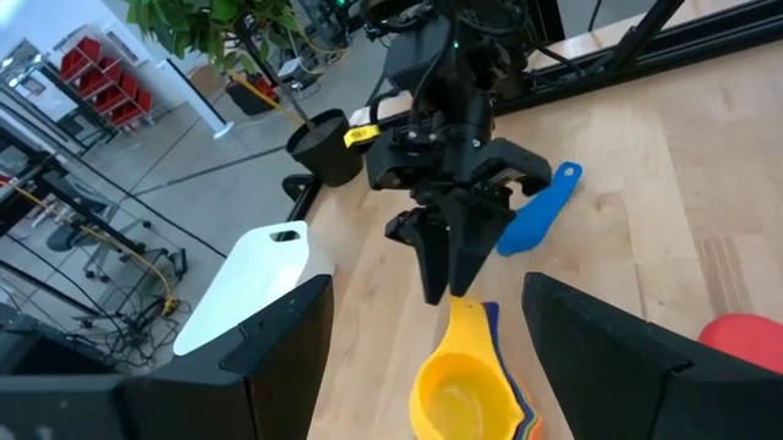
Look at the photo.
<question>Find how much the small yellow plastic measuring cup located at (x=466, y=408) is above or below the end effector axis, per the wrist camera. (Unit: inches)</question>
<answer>down 7.2</answer>
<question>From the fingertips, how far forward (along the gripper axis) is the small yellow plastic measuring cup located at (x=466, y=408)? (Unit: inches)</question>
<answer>5.5</answer>
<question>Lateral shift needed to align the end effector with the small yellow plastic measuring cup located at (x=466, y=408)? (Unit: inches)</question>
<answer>right 1.8</answer>
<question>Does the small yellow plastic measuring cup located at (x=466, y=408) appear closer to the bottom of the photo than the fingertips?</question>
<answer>yes</answer>
